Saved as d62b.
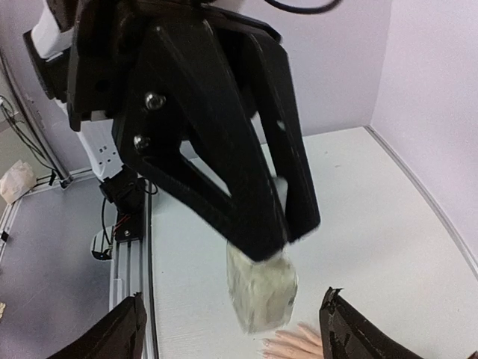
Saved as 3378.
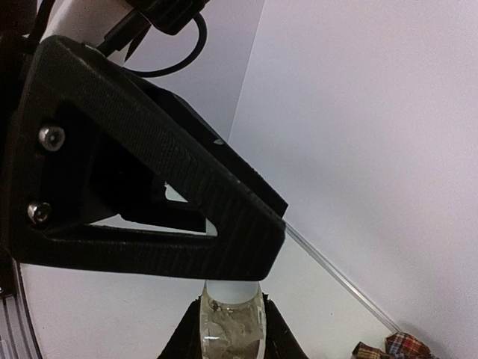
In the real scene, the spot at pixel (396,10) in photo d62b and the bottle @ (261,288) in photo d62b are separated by 81.6 centimetres, point to point.
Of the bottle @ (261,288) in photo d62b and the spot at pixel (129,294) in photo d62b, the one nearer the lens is the bottle @ (261,288) in photo d62b.
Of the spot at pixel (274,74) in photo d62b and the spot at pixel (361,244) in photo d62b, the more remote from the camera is the spot at pixel (361,244) in photo d62b.
